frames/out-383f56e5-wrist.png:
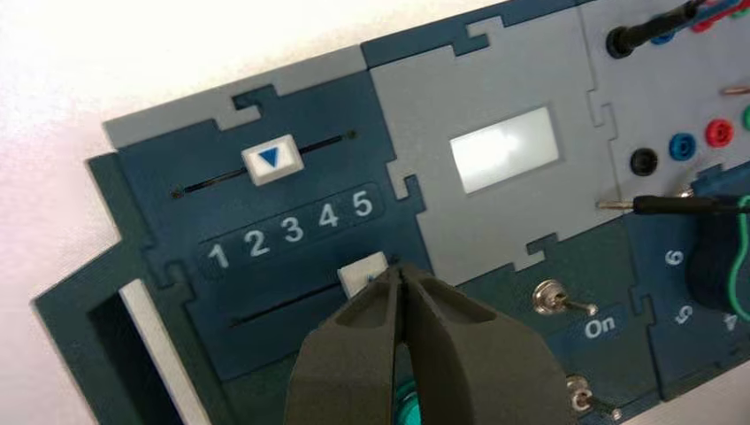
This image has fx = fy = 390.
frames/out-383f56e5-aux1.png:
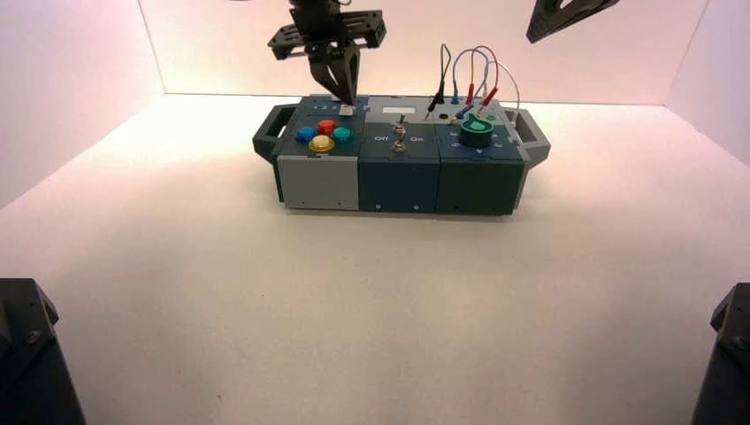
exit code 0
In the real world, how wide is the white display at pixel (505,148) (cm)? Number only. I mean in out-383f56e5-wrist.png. 2.4
